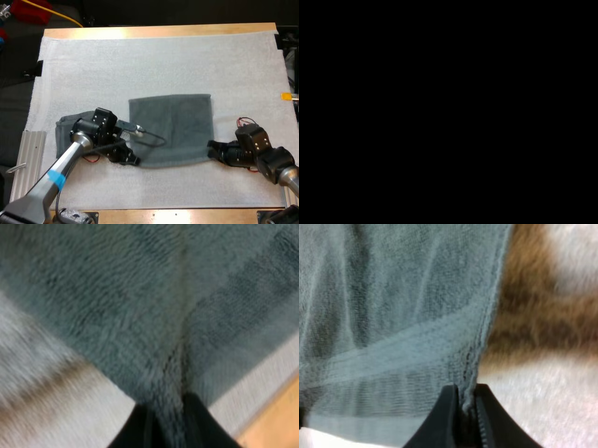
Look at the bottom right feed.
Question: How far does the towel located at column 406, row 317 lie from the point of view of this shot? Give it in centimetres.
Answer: 16.0 centimetres

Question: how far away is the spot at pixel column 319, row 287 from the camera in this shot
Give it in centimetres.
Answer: 20.2 centimetres

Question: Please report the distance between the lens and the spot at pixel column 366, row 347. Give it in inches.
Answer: 7.3 inches

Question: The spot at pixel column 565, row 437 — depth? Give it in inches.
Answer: 7.4 inches

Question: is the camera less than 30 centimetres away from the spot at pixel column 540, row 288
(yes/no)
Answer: yes

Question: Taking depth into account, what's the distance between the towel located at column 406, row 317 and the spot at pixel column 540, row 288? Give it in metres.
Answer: 0.080 metres

